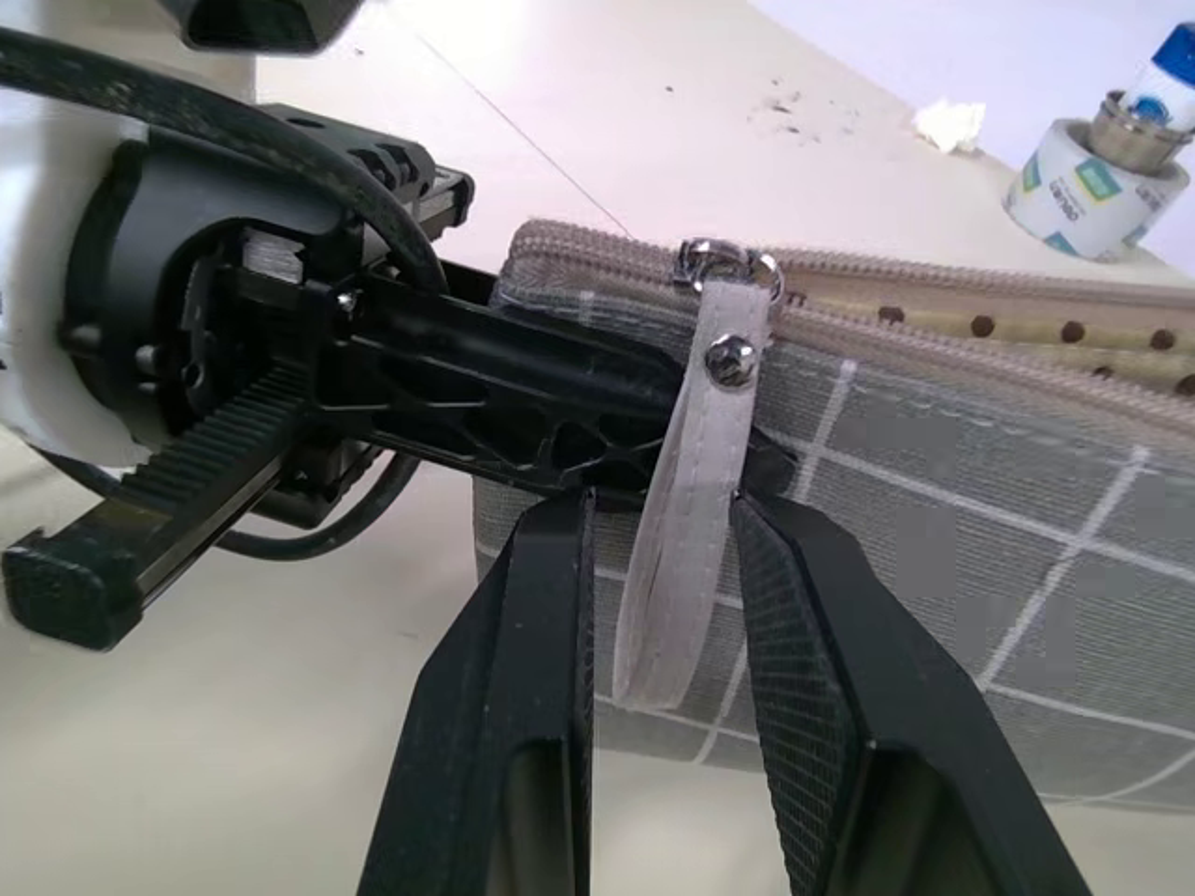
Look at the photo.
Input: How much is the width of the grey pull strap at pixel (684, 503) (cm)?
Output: 1.1 cm
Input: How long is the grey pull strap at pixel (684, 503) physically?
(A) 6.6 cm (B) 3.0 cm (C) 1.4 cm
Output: (A)
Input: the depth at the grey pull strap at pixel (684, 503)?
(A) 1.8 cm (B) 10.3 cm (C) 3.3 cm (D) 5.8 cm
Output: (B)
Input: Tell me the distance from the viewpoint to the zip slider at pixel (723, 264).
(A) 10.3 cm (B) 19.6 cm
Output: (A)
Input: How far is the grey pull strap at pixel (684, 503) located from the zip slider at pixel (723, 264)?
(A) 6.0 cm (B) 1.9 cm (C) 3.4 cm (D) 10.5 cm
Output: (C)
